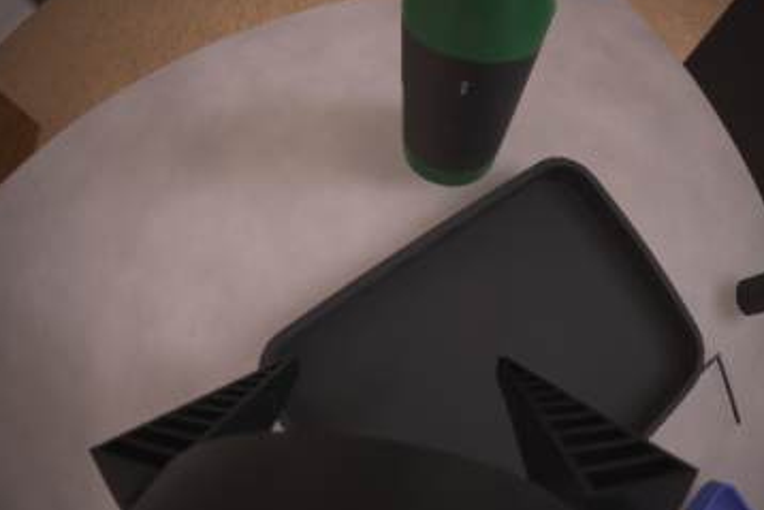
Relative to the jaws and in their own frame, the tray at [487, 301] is 1.6 inches right, 0.5 inches up and 1.8 inches forward.
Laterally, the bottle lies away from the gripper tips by 1.0 inches right.
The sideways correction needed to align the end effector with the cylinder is 8.7 inches right.
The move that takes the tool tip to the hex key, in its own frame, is 8.0 inches right, 1.7 inches down and 1.1 inches forward.
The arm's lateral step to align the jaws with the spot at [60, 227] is 10.3 inches left.
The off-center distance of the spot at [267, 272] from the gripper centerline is 2.7 inches left.
